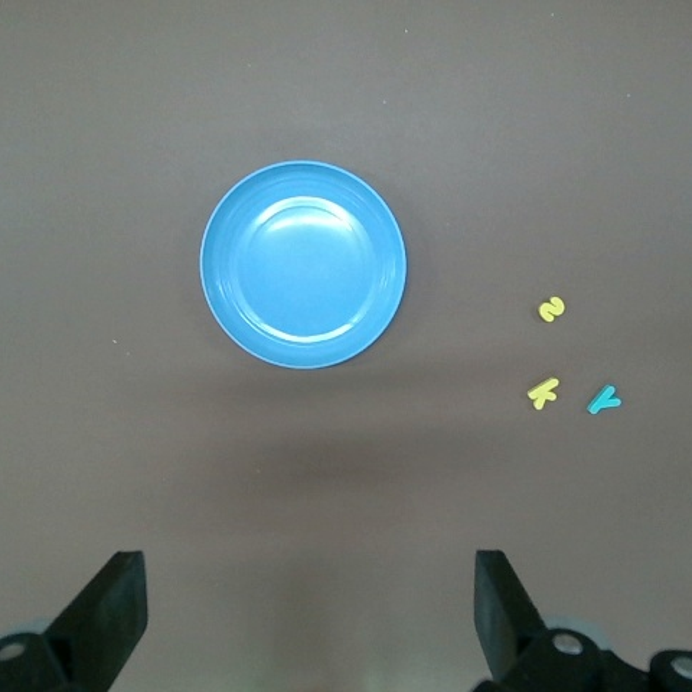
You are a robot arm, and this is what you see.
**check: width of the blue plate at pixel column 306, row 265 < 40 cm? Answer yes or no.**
Yes.

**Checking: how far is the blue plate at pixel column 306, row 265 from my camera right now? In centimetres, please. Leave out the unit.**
55.4

